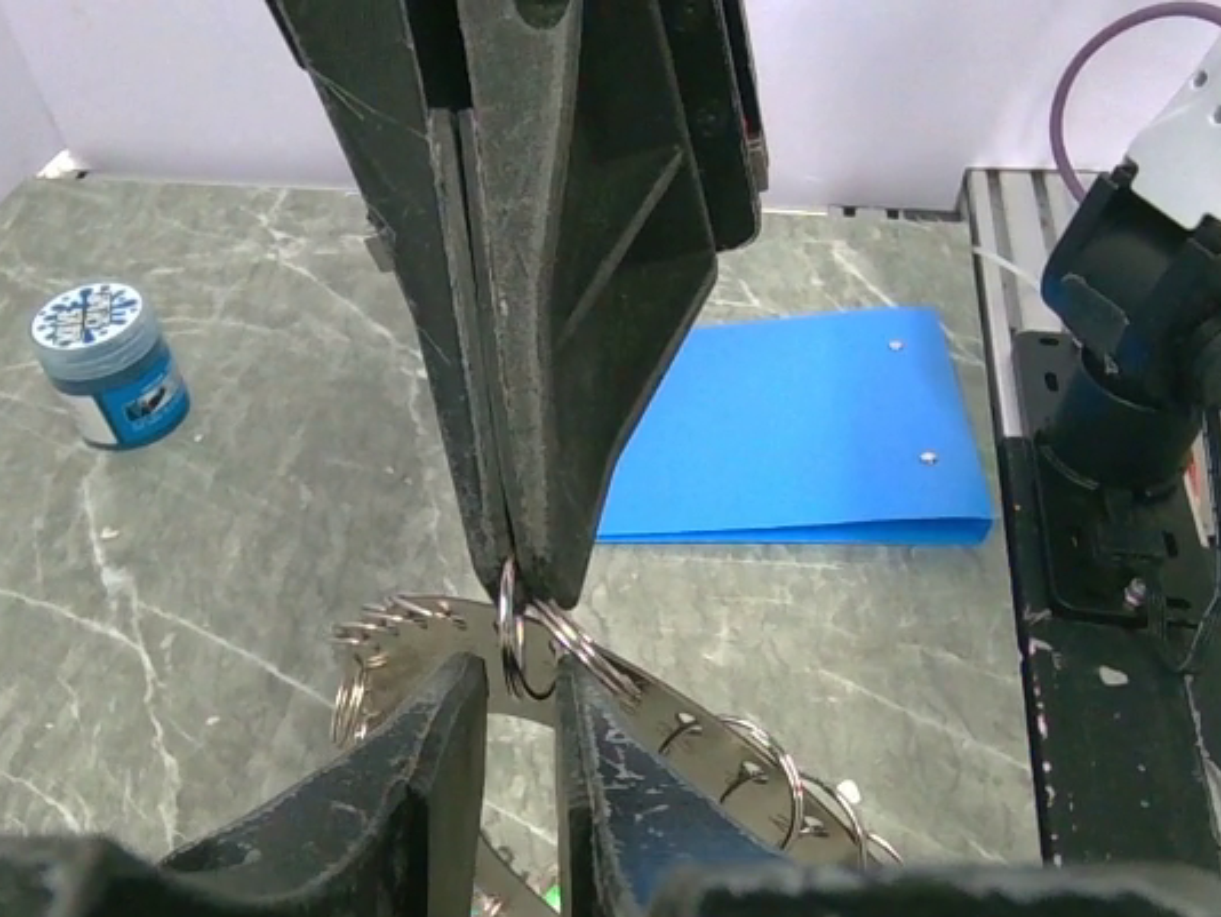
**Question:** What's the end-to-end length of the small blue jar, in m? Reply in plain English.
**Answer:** It's 0.091 metres long.

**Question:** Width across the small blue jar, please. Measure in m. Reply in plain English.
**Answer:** Somewhere near 0.062 metres.

